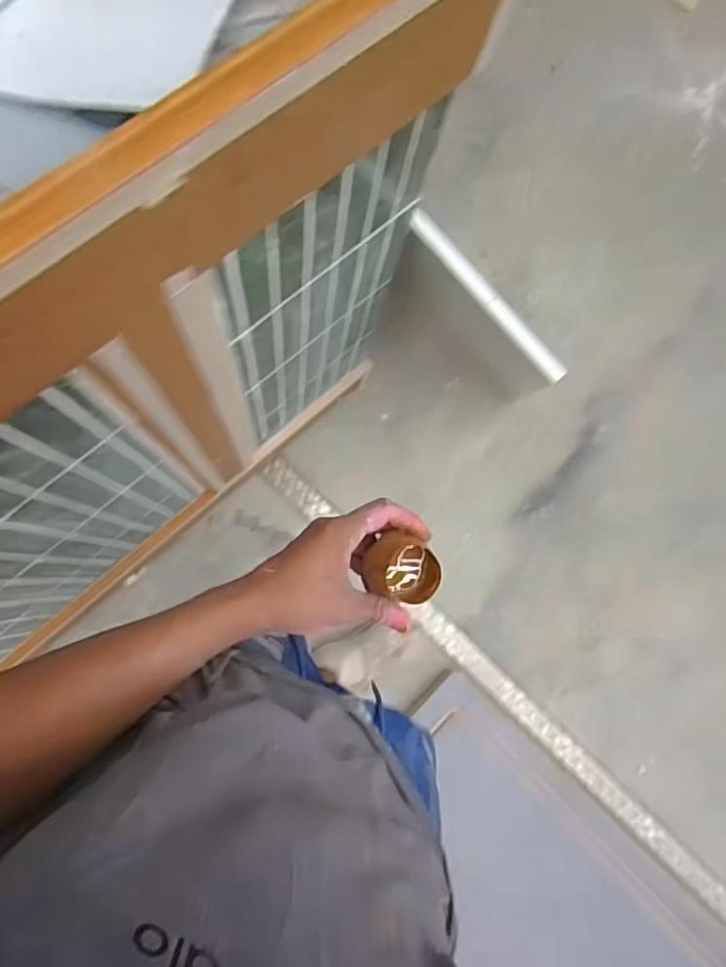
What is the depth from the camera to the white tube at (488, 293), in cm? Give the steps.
Edges: (411, 213), (560, 381)
Physical size across the view ≈ 30.5 cm
Size in the image = sqrt((560 - 411)^2 + (381 - 213)^2) = 225 px
Focal length ≈ 580 px
Distance = focal length * physical size / size in the image = 580 * 30.5 / 225 = 78.6 cm
